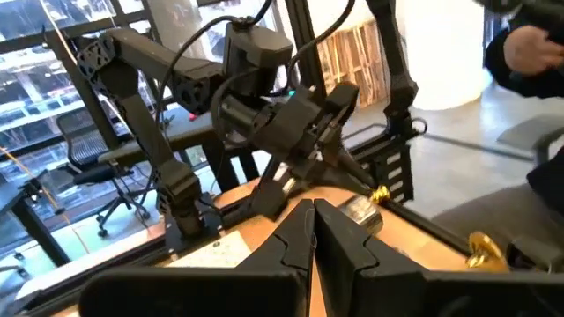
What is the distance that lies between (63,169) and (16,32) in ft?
4.001

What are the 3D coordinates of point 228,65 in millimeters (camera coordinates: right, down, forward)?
(-69, -118, 350)

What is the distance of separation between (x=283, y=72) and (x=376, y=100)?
149.64 inches

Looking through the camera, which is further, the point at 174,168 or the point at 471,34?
the point at 471,34

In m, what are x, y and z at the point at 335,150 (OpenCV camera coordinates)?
(0.062, -0.014, 0.349)

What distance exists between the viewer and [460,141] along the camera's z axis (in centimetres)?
243.4

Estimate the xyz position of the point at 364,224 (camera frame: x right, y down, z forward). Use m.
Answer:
(0.128, 0.102, 0.457)

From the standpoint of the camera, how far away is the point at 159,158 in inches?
21.87

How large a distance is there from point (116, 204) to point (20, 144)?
1045mm

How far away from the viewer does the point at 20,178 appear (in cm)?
190.5

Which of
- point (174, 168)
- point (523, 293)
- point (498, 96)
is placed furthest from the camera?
point (498, 96)

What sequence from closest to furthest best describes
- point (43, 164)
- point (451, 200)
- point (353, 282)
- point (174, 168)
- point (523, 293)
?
point (523, 293) < point (353, 282) < point (174, 168) < point (451, 200) < point (43, 164)

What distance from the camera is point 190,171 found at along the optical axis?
584 millimetres

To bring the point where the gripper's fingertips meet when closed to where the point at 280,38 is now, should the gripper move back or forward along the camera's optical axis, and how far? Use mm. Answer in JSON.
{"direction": "forward", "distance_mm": 217}

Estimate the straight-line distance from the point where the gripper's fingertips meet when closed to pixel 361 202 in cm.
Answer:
39.3

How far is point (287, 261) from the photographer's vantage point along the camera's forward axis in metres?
0.061

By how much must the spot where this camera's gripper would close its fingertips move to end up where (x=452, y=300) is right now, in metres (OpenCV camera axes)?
(0.011, -0.002, -0.074)

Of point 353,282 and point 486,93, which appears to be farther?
point 486,93

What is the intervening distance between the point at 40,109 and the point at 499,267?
3553mm

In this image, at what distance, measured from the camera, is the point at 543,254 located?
330 millimetres

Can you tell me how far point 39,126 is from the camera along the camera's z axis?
2.714m

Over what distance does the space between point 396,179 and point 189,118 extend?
778 millimetres

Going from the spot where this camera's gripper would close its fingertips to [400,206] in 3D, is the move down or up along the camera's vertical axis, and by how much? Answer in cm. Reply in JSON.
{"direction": "down", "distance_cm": 7.0}

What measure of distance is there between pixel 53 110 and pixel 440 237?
343.3 centimetres

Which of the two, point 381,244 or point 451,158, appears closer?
point 381,244

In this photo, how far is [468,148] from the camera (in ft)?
7.537

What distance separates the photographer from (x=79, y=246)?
2.241m
